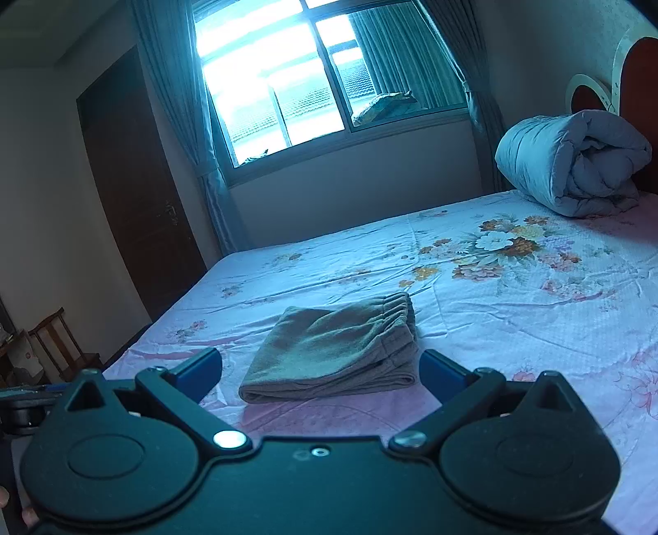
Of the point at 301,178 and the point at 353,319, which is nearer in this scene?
the point at 353,319

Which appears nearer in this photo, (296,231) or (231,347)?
(231,347)

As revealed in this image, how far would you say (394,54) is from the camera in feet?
6.097

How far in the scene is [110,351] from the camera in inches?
76.01

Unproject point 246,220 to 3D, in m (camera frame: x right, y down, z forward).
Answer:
(-0.491, -0.375, 1.915)

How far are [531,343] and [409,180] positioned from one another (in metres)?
1.466

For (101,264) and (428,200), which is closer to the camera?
(428,200)

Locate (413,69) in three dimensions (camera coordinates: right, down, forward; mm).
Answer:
(709, -1626, 1878)

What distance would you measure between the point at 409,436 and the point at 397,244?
38.49 inches

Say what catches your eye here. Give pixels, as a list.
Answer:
- reddish headboard (641, 103)
- wooden chair (62, 340)

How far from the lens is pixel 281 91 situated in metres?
1.729

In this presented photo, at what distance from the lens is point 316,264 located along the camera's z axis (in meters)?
1.071

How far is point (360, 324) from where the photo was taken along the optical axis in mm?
537

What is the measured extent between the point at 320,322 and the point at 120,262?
2.283m

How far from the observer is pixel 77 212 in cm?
176.2

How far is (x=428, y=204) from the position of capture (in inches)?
66.87

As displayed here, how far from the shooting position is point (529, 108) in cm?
130.0

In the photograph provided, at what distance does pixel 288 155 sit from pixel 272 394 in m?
1.620
